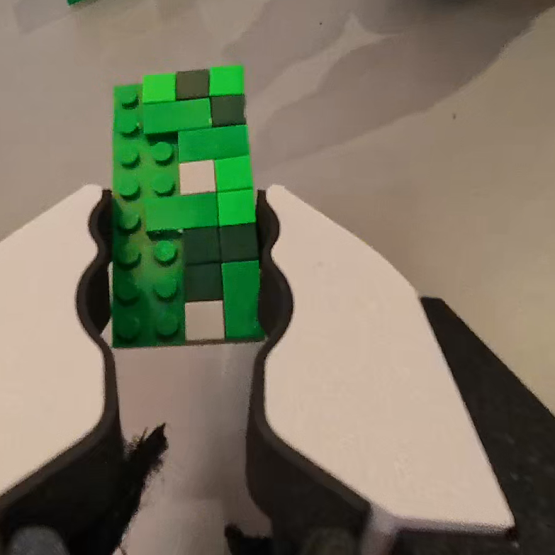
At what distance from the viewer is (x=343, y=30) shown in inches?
9.26

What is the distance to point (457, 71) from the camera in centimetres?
21.6

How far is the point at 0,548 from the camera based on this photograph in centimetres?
6.2

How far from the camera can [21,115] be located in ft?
0.79

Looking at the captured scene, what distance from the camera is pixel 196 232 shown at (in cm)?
12.1

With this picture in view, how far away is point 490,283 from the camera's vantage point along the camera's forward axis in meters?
0.18

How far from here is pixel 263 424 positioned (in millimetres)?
75

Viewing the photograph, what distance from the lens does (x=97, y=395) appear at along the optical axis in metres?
0.07

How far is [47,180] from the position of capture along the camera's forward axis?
219 millimetres
